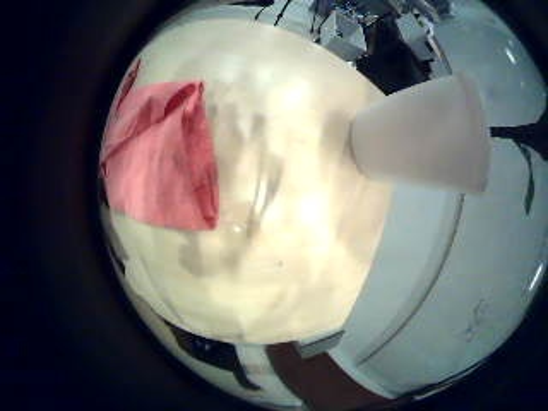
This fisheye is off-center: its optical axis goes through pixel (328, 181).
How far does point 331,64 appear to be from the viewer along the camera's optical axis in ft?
0.65

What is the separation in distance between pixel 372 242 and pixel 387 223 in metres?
0.52

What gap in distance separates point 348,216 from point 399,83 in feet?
3.43

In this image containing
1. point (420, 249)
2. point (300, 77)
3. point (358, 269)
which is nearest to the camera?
point (300, 77)

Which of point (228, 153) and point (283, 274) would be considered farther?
point (283, 274)

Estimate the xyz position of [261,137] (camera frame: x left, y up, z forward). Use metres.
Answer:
(0.093, 0.059, 0.159)

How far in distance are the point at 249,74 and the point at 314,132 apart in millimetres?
139

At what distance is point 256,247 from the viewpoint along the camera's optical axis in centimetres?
16.5

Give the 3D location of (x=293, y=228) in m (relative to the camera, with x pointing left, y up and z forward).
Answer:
(0.056, -0.076, 0.195)

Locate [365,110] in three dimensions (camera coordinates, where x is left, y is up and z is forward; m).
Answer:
(-0.067, 0.129, 0.211)

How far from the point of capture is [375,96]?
266mm

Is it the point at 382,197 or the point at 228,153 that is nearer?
the point at 228,153

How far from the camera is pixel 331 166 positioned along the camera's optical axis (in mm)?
220

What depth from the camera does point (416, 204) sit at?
2.047 feet

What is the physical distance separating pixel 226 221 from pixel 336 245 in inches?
7.91

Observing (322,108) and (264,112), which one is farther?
(322,108)

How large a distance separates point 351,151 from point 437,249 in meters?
0.69

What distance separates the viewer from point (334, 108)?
212mm

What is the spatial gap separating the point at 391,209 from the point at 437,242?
0.33 metres

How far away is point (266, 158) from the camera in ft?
0.54

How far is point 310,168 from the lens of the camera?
201 millimetres

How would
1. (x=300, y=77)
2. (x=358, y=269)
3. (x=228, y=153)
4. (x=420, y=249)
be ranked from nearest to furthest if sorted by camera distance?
(x=228, y=153), (x=300, y=77), (x=358, y=269), (x=420, y=249)

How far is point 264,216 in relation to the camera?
17.0 cm
